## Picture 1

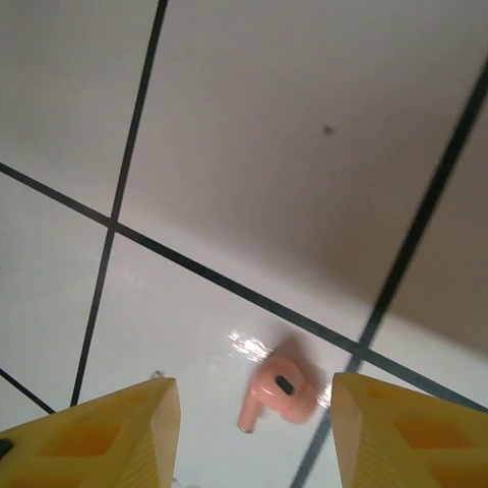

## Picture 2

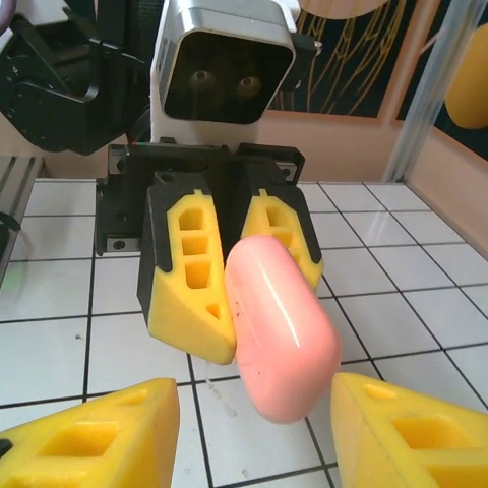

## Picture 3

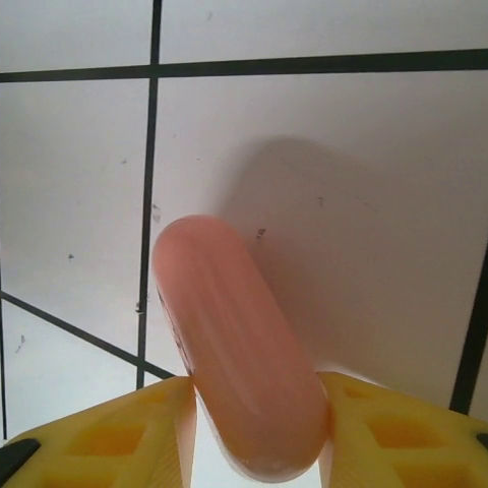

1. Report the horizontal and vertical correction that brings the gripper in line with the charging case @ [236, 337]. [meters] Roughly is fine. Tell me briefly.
It needs 0.00 metres left and 0.02 metres up.
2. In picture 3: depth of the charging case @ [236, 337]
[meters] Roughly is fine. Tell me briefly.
Looks like 0.08 metres.
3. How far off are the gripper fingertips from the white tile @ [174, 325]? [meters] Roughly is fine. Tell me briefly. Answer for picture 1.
About 0.06 metres from the white tile @ [174, 325].
